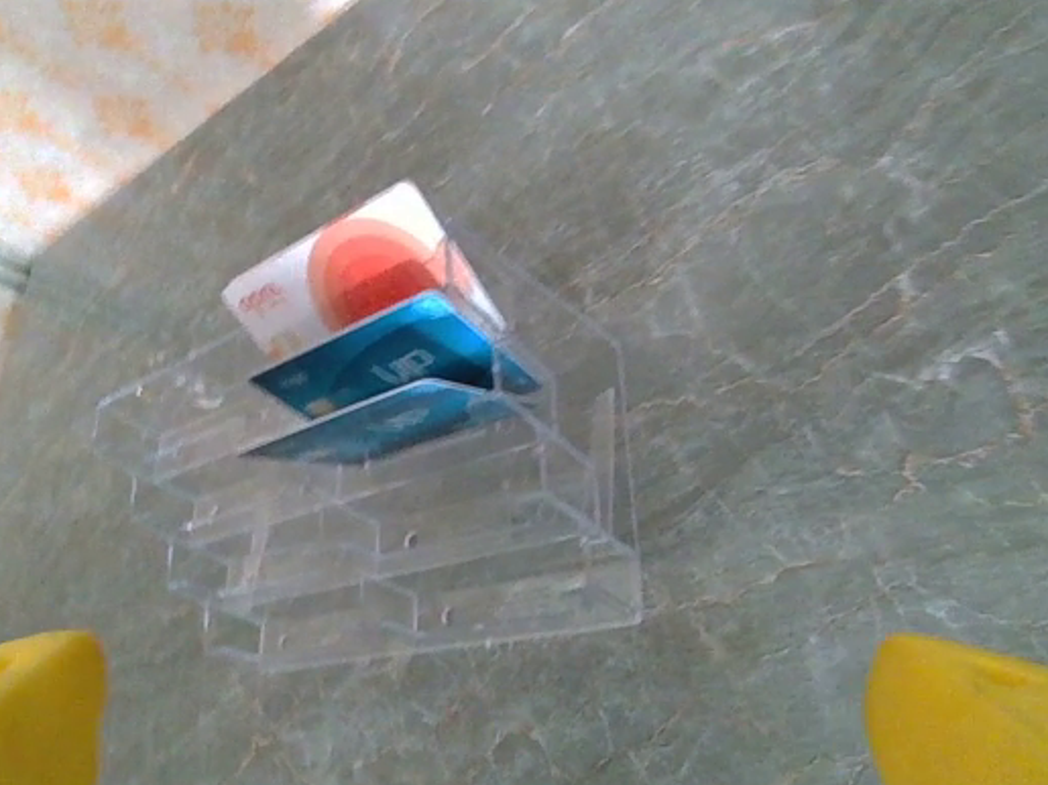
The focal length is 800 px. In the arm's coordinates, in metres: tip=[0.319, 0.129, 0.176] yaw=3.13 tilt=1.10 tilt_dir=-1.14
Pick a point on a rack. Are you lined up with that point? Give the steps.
Rack: at (420, 527)
Spot straight below the gripper: (890, 735)
Gap right in the picture ≈ -0.155 m
Gap up in the picture ≈ 0.081 m
Picture right, in the arm's axes = (cos(yaw), sin(yaw)) = (cos(3.13), sin(3.13)) = (-1.000, 0.012)
Picture up, in the arm's axes = (-sin(yaw), cos(yaw)) = (-0.012, -1.000)
Move = gap right × picture right + gap up × picture up = -0.155 × (-1.000, 0.012) + 0.081 × (-0.012, -1.000) = (0.154, -0.083) m
Target = tip + move = (0.319, 0.129) + (0.154, -0.083) = (0.473, 0.046) m
Length of the move = √(0.154² + (-0.083)²) = 0.175 m
Lined up (within 0.02 m)? 0.175 ≥ 0.02, so no
